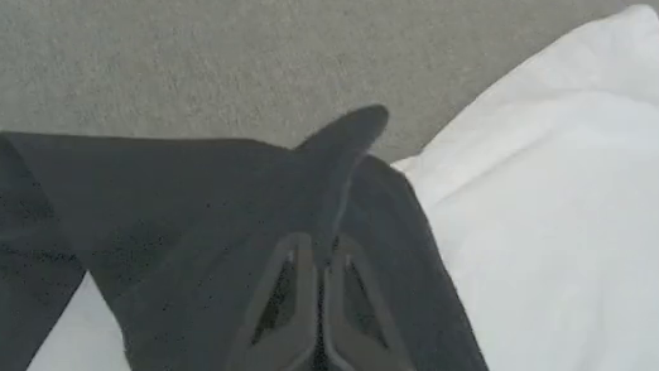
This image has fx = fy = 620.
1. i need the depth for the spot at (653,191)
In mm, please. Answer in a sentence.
That's 304 mm.
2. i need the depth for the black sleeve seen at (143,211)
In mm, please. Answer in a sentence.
That's 235 mm.
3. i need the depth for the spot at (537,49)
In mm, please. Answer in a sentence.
That's 345 mm.
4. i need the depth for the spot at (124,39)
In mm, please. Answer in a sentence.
That's 301 mm.
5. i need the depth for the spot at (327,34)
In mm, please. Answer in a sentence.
That's 321 mm.
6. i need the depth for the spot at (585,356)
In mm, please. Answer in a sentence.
That's 248 mm.
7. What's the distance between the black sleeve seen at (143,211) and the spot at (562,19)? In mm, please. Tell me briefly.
Best guess: 266 mm.
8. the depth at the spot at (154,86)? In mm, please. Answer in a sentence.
I'd say 287 mm.
